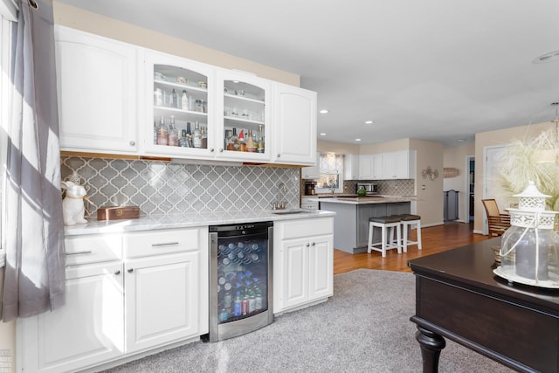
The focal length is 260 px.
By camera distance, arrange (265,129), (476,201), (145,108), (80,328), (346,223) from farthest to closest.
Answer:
(476,201), (346,223), (265,129), (145,108), (80,328)

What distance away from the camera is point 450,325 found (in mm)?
987

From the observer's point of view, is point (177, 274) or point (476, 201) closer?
point (177, 274)

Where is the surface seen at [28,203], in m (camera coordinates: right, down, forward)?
(-1.32, 0.09, 1.39)

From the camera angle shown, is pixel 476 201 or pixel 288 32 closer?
pixel 288 32

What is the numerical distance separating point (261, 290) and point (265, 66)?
2309 millimetres

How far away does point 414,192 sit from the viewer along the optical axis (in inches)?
290

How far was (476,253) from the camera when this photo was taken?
1.33 metres

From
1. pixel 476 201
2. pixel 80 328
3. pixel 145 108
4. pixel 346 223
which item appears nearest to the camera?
pixel 80 328

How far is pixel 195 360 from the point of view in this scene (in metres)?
1.80

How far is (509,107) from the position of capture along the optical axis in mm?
4469

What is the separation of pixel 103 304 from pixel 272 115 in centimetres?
197

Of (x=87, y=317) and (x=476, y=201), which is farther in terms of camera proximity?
(x=476, y=201)

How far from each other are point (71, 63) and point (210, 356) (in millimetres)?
2183

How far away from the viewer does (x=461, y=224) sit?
26.1ft

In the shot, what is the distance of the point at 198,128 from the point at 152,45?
86cm

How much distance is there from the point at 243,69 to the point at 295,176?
1288 mm

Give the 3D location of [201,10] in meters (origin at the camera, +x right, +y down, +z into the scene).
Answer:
(-0.60, -1.35, 2.03)

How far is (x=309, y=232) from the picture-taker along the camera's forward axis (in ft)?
8.12

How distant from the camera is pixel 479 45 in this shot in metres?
2.51

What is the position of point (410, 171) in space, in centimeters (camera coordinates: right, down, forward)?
(357, -41, 725)

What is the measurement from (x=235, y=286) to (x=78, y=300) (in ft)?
3.34

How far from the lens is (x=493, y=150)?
6.24 m
